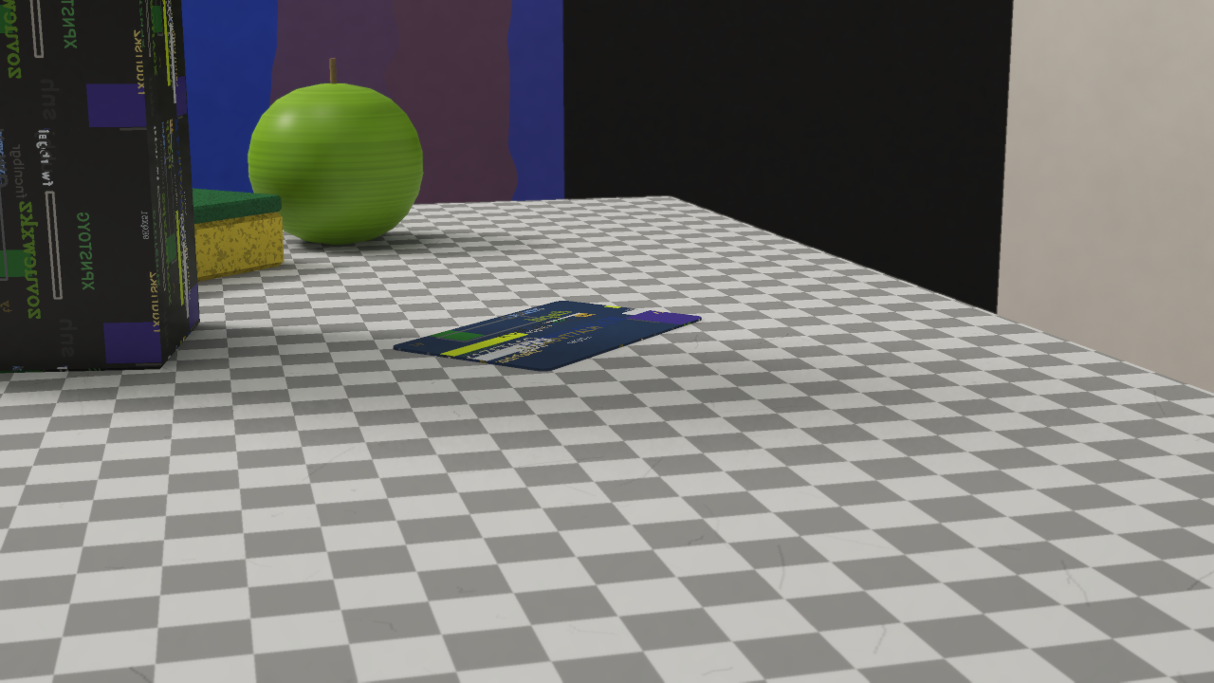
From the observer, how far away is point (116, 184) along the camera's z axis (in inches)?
15.17

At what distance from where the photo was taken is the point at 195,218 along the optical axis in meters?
0.526

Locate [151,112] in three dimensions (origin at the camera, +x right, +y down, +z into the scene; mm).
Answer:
(-118, -59, 389)

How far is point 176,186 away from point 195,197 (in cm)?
13.5

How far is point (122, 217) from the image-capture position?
0.387 m

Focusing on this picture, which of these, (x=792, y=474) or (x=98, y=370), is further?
(x=98, y=370)

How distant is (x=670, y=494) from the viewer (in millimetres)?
290

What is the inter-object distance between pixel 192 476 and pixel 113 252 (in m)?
0.109

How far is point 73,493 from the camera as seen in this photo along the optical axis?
0.292m

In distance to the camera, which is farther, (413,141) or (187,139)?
(413,141)

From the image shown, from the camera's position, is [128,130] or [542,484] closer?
[542,484]

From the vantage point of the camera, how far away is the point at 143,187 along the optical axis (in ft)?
1.267

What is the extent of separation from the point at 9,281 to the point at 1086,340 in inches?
22.40

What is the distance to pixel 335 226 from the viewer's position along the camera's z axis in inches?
23.57

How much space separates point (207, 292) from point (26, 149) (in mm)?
134

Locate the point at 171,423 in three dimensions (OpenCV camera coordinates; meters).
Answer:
(-0.100, 0.019, 0.343)

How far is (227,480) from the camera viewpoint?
11.81 inches
